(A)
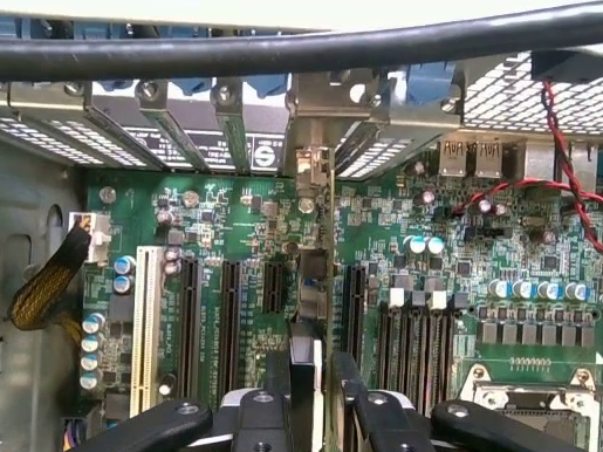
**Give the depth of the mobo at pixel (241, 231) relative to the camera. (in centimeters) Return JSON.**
{"result_cm": 24.2}

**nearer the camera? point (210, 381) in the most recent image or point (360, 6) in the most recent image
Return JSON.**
{"result": "point (360, 6) in the most recent image"}

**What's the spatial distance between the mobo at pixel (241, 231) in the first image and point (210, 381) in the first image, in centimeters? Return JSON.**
{"result_cm": 8.0}

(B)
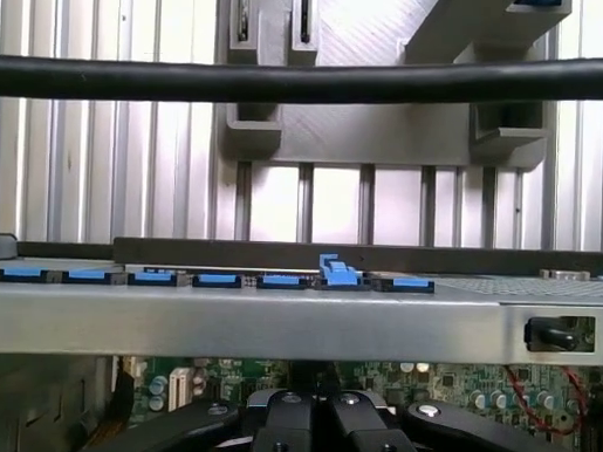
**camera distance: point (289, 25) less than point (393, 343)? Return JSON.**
{"result": false}

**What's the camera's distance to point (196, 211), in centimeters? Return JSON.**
{"result_cm": 30.2}

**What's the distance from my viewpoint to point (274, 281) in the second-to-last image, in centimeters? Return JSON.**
{"result_cm": 23.4}

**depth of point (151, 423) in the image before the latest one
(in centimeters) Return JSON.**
{"result_cm": 9.6}

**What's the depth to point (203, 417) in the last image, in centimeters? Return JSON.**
{"result_cm": 10.5}

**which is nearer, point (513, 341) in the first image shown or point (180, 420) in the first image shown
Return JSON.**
{"result": "point (180, 420) in the first image shown"}

